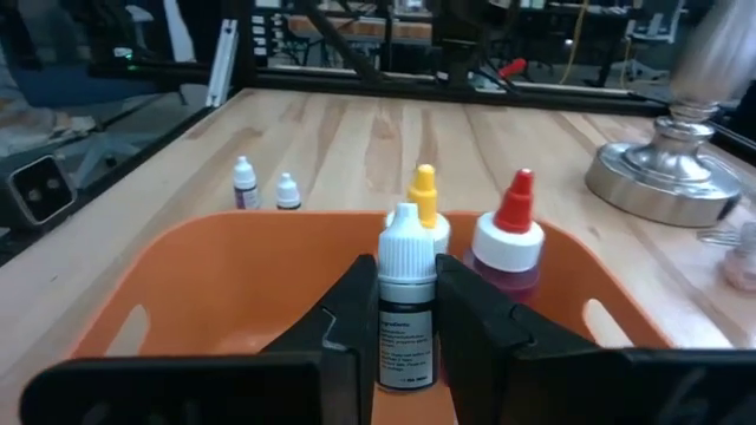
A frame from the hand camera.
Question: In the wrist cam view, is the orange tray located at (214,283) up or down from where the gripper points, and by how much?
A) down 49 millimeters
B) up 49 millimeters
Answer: A) down 49 millimeters

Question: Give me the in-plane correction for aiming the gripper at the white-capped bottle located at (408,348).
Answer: Left 3 millimeters and down 9 millimeters

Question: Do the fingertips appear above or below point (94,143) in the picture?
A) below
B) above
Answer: A) below

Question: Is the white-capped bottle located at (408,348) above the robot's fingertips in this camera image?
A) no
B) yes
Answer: A) no

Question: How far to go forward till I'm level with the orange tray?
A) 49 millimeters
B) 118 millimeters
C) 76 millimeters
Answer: C) 76 millimeters

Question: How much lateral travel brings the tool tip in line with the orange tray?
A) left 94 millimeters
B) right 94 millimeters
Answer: A) left 94 millimeters

